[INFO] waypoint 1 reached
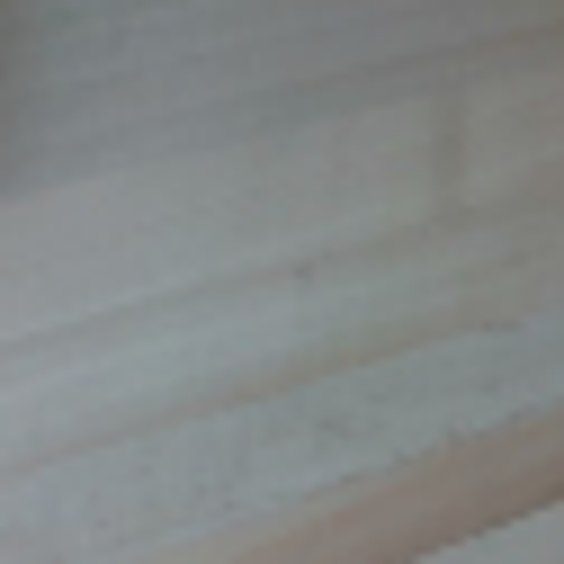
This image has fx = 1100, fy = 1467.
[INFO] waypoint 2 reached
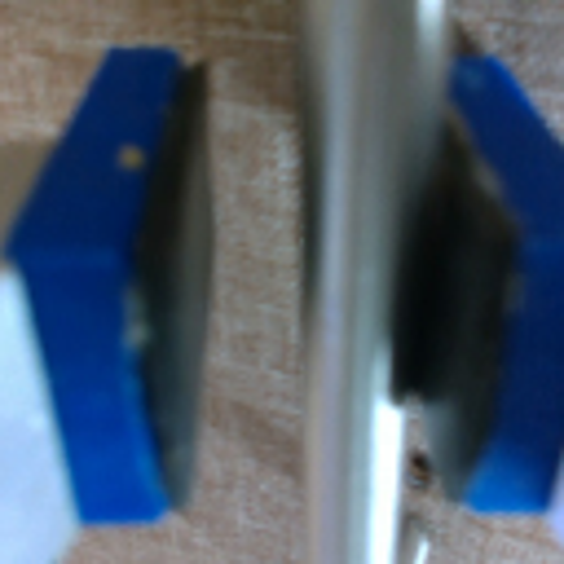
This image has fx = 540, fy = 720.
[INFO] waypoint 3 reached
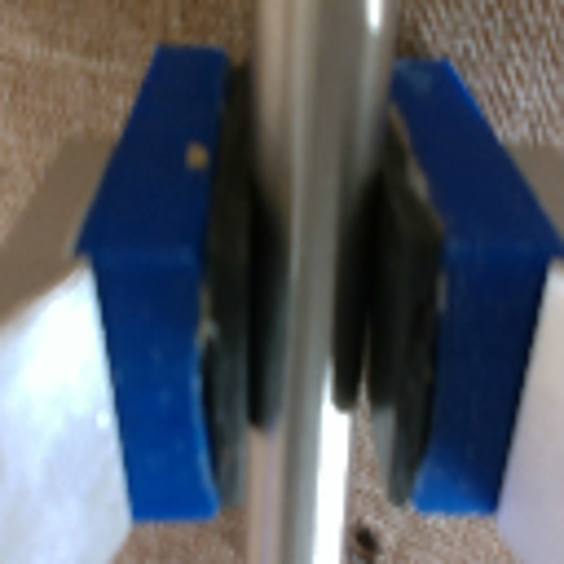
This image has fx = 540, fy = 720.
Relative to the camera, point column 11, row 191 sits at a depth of 29.8 cm.
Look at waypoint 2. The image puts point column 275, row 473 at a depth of 11.5 cm.
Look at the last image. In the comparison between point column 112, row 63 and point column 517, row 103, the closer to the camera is point column 517, row 103.
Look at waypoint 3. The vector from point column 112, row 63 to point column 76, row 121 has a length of 3.1 cm.
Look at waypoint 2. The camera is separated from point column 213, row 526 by 13.1 cm.
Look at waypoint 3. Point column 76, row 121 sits 27.2 cm from the camera.
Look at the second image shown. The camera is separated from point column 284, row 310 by 9.5 cm.
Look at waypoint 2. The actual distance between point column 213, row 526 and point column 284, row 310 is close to 5.7 cm.
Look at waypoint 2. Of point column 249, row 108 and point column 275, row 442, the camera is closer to point column 249, row 108.
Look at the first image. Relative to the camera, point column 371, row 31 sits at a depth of 41.7 cm.
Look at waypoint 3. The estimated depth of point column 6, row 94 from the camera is 27.6 cm.
